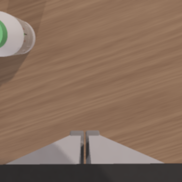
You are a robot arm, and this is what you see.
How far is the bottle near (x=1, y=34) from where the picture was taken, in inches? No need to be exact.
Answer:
About 7 inches
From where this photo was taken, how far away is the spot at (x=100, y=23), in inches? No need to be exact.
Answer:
About 11 inches
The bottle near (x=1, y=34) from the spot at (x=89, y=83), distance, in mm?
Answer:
About 147 millimeters
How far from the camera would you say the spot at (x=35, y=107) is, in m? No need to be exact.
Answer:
About 0.30 meters
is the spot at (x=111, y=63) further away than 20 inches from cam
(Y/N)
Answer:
N
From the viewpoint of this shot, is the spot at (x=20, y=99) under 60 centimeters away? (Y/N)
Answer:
Y
